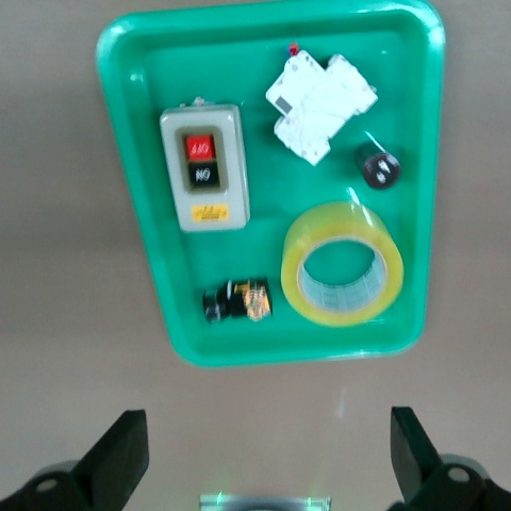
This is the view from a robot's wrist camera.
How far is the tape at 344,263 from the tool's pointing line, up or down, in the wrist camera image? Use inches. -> up 1.4
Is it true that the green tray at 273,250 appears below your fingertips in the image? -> no
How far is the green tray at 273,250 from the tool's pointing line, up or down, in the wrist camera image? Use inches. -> up 2.0
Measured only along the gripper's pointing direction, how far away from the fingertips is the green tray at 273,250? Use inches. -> 10.1
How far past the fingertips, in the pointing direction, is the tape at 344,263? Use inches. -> 10.3
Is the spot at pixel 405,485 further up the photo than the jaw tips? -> no
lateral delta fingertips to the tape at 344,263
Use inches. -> right 2.3
